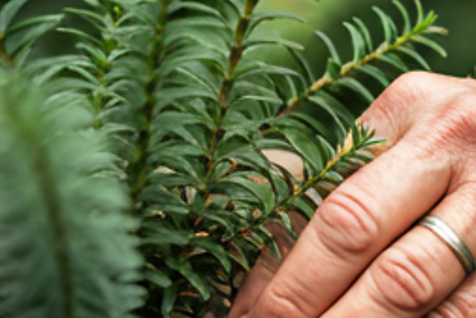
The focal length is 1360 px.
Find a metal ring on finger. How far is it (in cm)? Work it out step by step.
Pixel: (450, 241)
Opposite edges: (428, 217), (475, 270)
Apparent size = √((475 − 428)² + (270 − 217)²) = 71 px
Physical size ≈ 2.3 cm
Depth = focal length × physical size / apparent size = 1360 × 2.3 / 71 = 44.1 cm
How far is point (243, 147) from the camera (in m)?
0.430
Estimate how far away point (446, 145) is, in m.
0.445
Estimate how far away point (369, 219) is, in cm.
42.5
